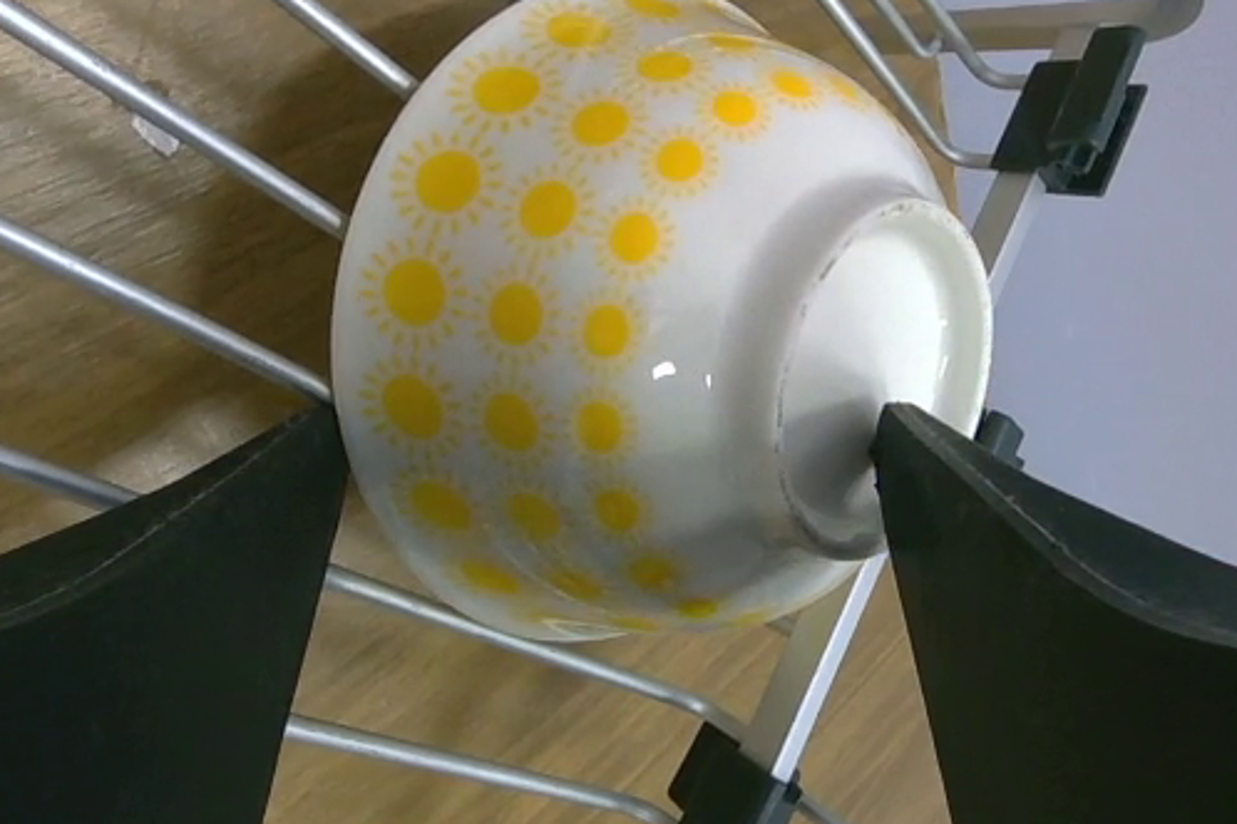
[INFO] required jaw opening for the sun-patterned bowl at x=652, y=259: 8.6 cm
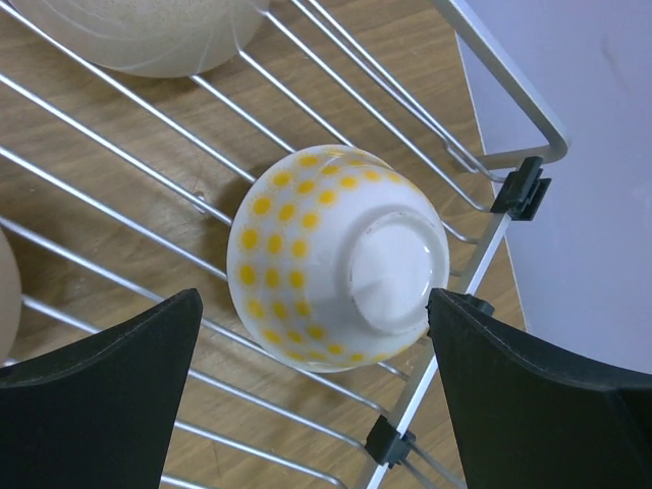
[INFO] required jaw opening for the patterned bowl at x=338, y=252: 10.6 cm
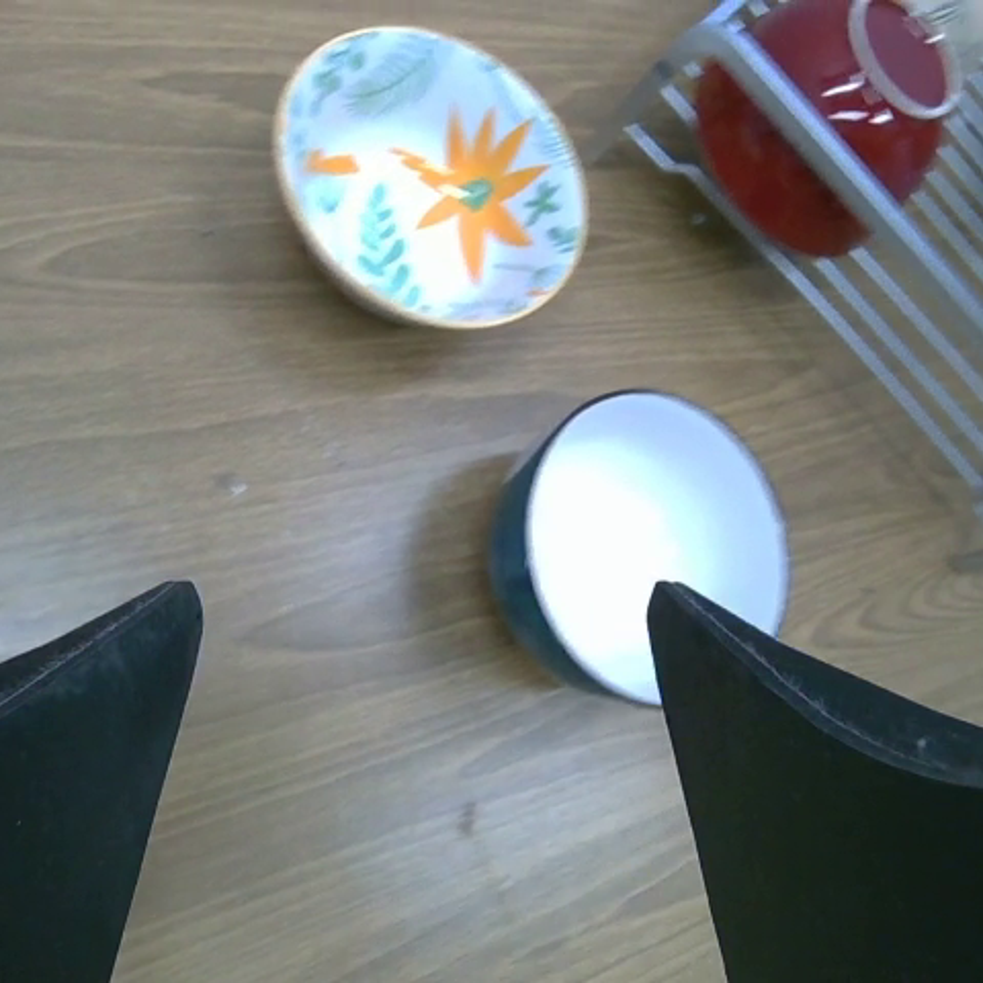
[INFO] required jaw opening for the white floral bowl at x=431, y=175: 11.9 cm
